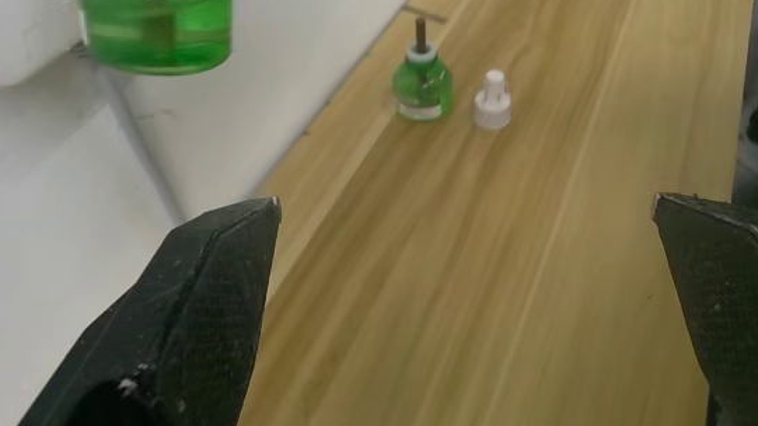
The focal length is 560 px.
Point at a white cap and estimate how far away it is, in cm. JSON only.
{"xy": [491, 100], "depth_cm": 40.6}
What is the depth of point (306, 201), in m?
0.384
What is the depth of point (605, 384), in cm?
28.4
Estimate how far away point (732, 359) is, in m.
0.078
